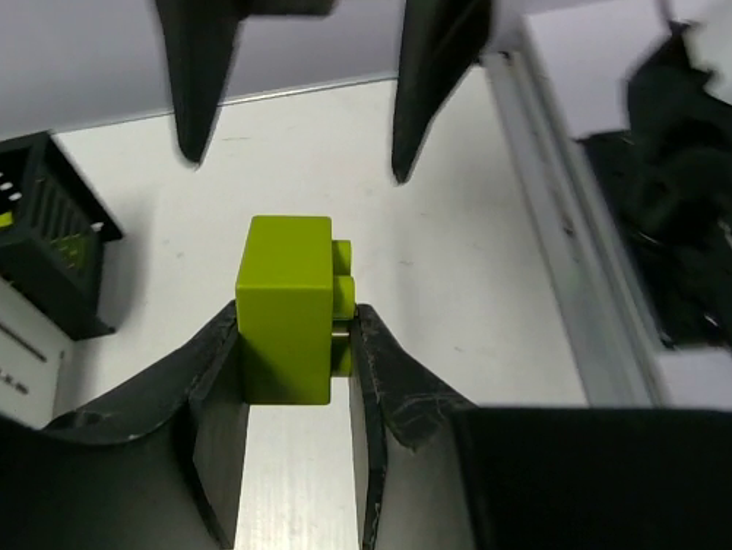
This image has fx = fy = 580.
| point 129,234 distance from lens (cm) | 51.2 |
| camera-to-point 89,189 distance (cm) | 46.2 |
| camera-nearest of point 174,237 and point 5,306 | point 5,306 |
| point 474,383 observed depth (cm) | 40.6 |
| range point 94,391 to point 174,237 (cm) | 14.9 |
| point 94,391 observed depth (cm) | 42.9 |
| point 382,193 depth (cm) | 50.6 |
